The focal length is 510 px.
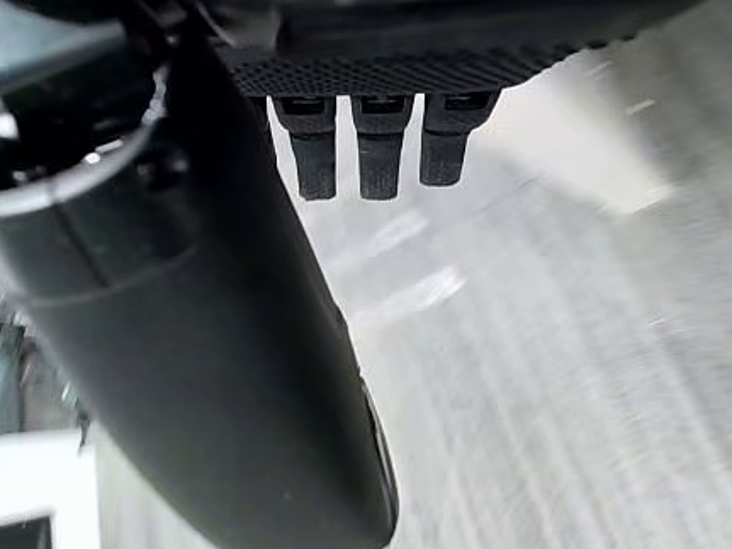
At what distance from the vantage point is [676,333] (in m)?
0.577

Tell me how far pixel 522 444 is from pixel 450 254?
0.896 feet

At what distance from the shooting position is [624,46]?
2.032 ft

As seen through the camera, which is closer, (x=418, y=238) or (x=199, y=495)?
(x=199, y=495)

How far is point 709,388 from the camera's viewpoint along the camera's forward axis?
0.557 m

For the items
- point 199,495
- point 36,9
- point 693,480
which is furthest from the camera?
point 693,480

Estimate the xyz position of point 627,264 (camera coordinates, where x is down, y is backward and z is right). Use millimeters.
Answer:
(-12, -612, 305)

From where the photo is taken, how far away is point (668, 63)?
589 mm

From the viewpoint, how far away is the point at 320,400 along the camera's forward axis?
2.55 inches

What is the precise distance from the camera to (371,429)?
0.254ft

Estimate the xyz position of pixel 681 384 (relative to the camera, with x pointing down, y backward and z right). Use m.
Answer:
(0.118, -0.573, 0.338)

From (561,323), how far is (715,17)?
0.386 metres

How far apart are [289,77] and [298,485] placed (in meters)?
0.060

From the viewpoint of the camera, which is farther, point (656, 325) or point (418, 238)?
point (418, 238)

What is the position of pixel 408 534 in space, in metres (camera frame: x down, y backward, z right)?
(0.386, -0.793, 0.061)

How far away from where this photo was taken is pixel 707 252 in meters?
0.562

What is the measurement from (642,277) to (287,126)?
0.581m

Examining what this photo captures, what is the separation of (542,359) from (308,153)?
0.596 metres

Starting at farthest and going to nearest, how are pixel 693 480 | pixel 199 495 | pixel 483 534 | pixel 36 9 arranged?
pixel 483 534
pixel 693 480
pixel 199 495
pixel 36 9

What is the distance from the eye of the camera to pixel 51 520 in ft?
4.428

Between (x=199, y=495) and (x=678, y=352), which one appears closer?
(x=199, y=495)

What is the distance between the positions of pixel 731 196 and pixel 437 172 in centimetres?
53.1

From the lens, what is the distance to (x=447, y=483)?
0.756m
